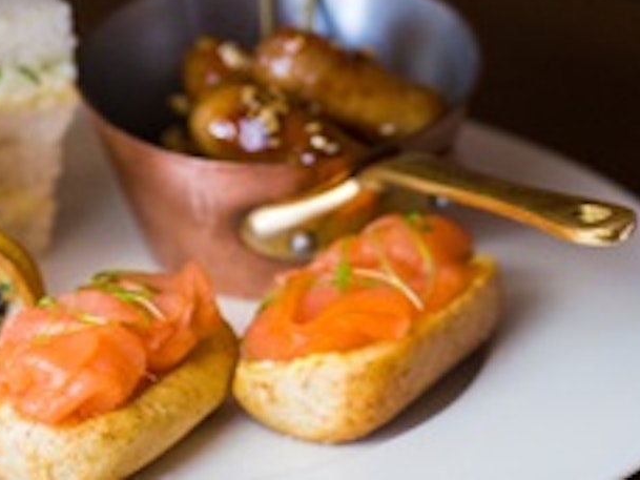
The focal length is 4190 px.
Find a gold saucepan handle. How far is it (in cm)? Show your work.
Location: (438, 183)
Edges: (248, 212), (636, 212)
Size in pixels = 636 - 248 = 388 px
Physical size ≈ 8.0 cm
Depth = focal length * physical size / size in pixels = 4190 * 8.0 / 388 = 86.4 cm
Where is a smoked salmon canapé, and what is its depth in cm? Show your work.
Location: (366, 329)
Edges: (248, 411), (478, 253)
Size in pixels = sqrt((478 - 248)^2 + (411 - 253)^2) = 279 px
Physical size ≈ 5.6 cm
Depth = focal length * physical size / size in pixels = 4190 * 5.6 / 279 = 84.1 cm
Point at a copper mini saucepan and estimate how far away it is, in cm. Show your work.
Location: (293, 194)
Edges: (84, 95), (630, 212)
Size in pixels = sqrt((630 - 84)^2 + (212 - 95)^2) = 558 px
Physical size ≈ 11.9 cm
Depth = focal length * physical size / size in pixels = 4190 * 11.9 / 558 = 89.4 cm
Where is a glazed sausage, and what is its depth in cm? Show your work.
Location: (345, 84)
Edges: (254, 47), (433, 121)
Size in pixels = sqrt((433 - 254)^2 + (121 - 47)^2) = 194 px
Physical size ≈ 4.2 cm
Depth = focal length * physical size / size in pixels = 4190 * 4.2 / 194 = 90.7 cm
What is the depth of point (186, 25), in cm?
94.9
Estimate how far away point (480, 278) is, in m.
0.864
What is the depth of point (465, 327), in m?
0.855
